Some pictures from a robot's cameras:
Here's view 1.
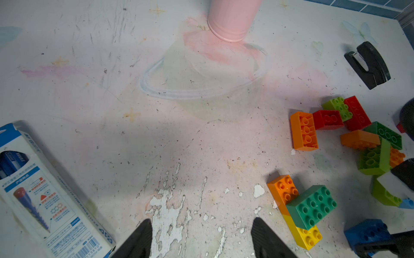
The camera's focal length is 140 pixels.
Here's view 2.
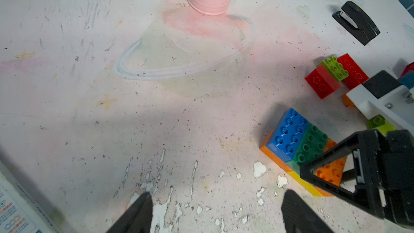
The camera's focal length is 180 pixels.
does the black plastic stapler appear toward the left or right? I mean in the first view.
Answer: Right.
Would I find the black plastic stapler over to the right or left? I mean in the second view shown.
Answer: Right.
